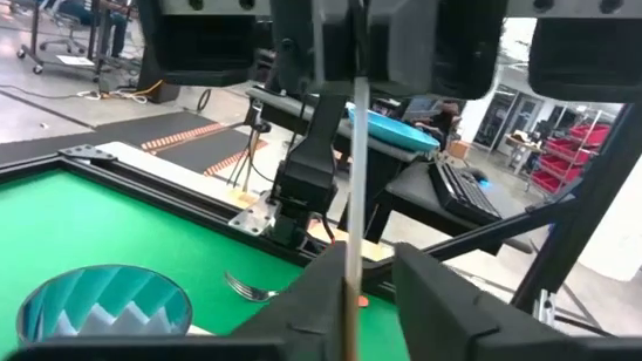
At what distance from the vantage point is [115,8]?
4147 millimetres

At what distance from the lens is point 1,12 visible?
196.82 inches

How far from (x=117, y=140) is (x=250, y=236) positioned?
277.7 centimetres

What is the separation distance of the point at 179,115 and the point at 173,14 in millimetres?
4141

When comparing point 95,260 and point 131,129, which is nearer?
point 95,260

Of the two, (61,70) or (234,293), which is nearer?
(234,293)

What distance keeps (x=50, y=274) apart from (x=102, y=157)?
302 millimetres

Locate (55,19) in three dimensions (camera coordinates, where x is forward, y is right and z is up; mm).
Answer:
(4442, -2996, 1819)

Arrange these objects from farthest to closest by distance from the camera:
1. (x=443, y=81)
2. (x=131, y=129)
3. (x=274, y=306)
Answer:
(x=131, y=129), (x=443, y=81), (x=274, y=306)

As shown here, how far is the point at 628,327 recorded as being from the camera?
2.81 meters

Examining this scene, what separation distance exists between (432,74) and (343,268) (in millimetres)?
65

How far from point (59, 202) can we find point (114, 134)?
9.286 feet

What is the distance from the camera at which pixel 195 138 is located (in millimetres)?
3497

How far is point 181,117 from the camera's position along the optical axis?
155.45 inches

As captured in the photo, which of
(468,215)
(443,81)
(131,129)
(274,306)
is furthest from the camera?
(131,129)

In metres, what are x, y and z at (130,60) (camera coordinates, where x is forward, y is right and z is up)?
(4.341, -2.118, 1.336)

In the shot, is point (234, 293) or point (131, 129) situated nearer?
point (234, 293)

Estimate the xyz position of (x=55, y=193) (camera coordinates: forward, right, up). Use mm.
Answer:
(542, -370, -19)

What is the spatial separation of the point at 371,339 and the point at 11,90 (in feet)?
12.54

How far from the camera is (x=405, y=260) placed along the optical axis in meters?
0.09

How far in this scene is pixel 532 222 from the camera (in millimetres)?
491

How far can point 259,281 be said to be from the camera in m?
0.50

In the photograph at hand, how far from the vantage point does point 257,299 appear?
46.8 centimetres
